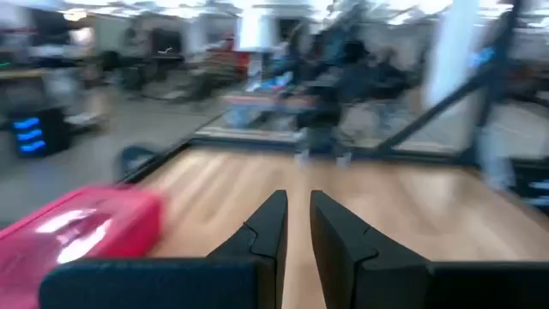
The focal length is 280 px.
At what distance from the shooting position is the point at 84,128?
3.476 metres

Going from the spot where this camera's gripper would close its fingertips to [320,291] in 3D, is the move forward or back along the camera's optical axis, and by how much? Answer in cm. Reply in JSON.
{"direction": "forward", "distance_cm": 20.6}

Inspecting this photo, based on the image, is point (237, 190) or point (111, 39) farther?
point (111, 39)

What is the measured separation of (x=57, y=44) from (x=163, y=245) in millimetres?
4153

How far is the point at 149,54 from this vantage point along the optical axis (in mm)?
4207

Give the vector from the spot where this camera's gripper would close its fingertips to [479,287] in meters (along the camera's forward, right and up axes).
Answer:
(-0.074, 0.016, 0.002)

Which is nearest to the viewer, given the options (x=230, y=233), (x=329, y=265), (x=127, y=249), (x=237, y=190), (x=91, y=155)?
(x=329, y=265)

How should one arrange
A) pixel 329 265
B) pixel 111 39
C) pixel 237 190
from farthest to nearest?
1. pixel 111 39
2. pixel 237 190
3. pixel 329 265

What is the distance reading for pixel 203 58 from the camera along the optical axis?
415.3cm

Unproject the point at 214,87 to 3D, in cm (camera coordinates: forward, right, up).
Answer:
(426.6, -94.4, 107.1)

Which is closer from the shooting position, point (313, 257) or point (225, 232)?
point (313, 257)

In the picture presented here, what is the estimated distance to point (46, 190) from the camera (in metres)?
2.163

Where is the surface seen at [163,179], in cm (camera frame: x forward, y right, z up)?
(58.0, -23.6, -4.8)

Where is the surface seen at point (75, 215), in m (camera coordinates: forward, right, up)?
(0.343, -0.250, -0.072)

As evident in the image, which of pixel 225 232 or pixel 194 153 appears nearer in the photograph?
pixel 225 232

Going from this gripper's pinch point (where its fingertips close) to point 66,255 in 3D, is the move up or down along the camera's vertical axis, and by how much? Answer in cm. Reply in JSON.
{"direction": "down", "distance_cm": 8.0}

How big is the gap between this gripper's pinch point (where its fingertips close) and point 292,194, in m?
0.436

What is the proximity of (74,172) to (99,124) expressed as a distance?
1.298 m

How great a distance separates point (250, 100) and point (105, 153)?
176.2 cm

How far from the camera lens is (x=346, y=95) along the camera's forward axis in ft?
1.766

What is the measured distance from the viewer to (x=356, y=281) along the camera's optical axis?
6.2cm

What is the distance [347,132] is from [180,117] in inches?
155.79

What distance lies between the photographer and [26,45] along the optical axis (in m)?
3.076

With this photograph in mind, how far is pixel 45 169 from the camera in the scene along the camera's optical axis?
2552 millimetres

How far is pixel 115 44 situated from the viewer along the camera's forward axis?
3960mm

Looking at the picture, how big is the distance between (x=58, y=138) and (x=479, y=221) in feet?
12.114

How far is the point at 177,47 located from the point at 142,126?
1314 millimetres
